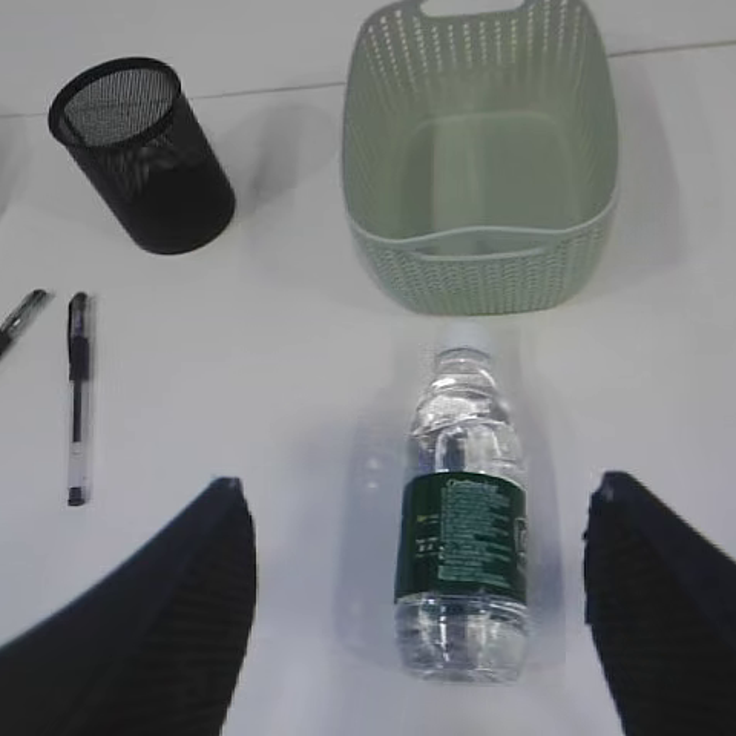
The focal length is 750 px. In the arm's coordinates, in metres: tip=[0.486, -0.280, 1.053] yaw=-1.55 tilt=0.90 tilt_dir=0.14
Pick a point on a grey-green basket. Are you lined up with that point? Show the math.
Grey-green basket: pixel (480, 154)
Going straight down, the gripper lands at: (487, 632)
Gap right in the image ≈ 0.009 m
Gap up in the image ≈ 0.325 m
Image right, in the arm's axes = (cos(yaw), sin(yaw)) = (cos(-1.55), sin(-1.55)) = (0.021, -1.000)
Image up, in the arm's axes = (-sin(yaw), cos(yaw)) = (1.000, 0.021)
Move = gap right * image right + gap up * image up = 0.009 * (0.021, -1.000) + 0.325 * (1.000, 0.021) = (0.325, -0.002) m
Goal = tip + move = (0.486, -0.280) + (0.325, -0.002) = (0.811, -0.282) m
Length of the move = sqrt(0.325^2 + (-0.002)^2) = 0.325 m
Lined up (within 0.02 m)? 0.325 >= 0.02, so no
